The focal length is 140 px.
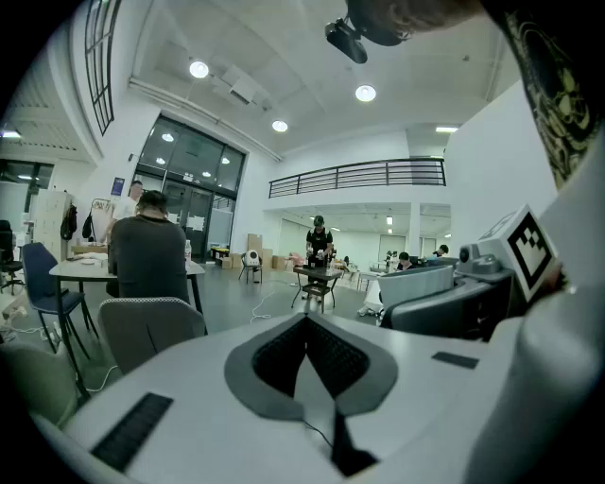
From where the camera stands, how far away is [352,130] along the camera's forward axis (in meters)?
3.872

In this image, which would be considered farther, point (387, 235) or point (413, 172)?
point (387, 235)

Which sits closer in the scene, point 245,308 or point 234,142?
point 245,308

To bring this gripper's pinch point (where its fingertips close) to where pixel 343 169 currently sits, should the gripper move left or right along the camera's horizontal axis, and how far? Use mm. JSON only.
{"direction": "right", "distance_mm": 1296}

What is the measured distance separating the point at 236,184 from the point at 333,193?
11.956 feet

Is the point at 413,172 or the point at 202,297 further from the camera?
the point at 413,172

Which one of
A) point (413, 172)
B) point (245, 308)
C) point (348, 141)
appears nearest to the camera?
point (245, 308)

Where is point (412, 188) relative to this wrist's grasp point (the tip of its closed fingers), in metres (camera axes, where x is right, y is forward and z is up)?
(2.685, 2.745, 1.412)

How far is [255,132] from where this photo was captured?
4500mm

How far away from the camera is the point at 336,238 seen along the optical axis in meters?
7.034

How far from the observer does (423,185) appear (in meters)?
2.687

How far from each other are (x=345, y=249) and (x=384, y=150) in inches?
177.04

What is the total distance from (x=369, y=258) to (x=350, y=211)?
2.544 meters

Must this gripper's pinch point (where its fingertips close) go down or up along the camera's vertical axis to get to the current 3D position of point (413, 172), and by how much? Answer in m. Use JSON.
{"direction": "up", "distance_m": 1.924}

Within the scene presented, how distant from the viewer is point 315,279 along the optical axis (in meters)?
2.590

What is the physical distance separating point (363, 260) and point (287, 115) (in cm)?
654.5

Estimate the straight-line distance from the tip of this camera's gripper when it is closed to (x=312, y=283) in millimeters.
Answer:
2575

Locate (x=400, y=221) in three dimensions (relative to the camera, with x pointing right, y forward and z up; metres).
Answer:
(3.753, 4.818, 0.862)

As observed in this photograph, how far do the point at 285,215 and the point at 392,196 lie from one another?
4747 millimetres

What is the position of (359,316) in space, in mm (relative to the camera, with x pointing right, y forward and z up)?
(953, 2134, -1197)

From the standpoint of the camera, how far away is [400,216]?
14.391ft

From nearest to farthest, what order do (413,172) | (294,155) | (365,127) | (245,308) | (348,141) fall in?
(245,308) → (413,172) → (365,127) → (348,141) → (294,155)

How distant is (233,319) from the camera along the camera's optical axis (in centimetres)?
161.7

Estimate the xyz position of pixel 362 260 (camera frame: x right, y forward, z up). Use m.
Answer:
(2.778, 6.273, -0.752)

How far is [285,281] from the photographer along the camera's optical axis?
384.5cm

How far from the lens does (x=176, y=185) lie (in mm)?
3274

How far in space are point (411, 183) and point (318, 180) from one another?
2.868 metres
